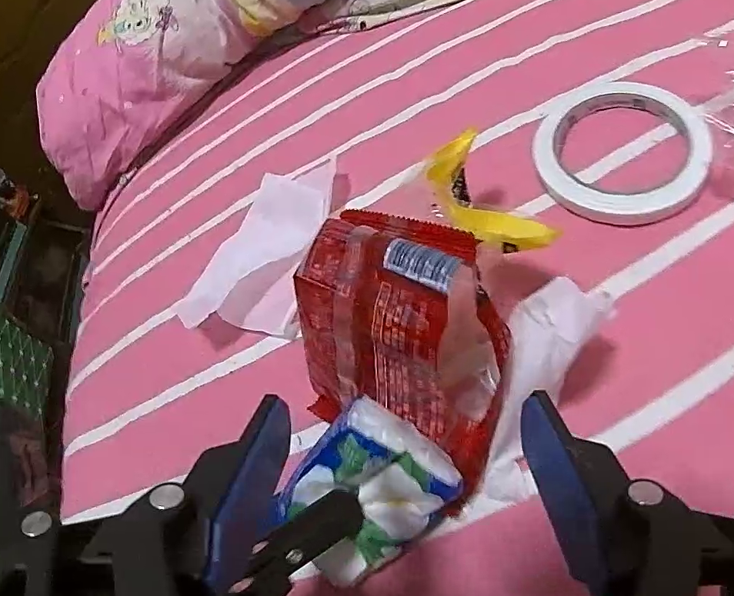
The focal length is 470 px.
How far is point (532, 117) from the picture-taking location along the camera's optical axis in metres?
0.272

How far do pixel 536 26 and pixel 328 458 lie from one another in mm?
350

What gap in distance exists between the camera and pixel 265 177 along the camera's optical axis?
1.090 ft

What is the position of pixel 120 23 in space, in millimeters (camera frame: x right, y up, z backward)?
(-307, 327, -449)

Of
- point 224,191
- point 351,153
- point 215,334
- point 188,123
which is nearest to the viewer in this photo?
point 215,334

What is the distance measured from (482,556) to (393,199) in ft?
0.682

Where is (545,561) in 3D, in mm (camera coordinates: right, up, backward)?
(67, -102, -153)

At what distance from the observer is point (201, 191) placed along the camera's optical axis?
0.411 m

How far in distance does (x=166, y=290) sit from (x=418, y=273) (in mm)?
269

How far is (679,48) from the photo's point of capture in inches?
9.64

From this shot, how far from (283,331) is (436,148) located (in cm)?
15.0

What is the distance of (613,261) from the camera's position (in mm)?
203

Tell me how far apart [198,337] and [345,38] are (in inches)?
13.47

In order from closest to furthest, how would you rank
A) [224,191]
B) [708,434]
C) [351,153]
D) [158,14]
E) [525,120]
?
[708,434] → [525,120] → [351,153] → [224,191] → [158,14]

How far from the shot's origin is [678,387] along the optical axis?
0.522 feet

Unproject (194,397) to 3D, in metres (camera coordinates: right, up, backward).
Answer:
(-0.111, -0.064, -0.285)

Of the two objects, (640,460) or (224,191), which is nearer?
(640,460)

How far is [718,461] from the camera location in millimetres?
137

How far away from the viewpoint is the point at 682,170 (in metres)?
0.201

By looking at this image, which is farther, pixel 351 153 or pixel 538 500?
pixel 351 153

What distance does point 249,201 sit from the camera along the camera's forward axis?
0.358 m

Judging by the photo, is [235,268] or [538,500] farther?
[235,268]

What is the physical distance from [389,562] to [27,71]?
5.870 ft
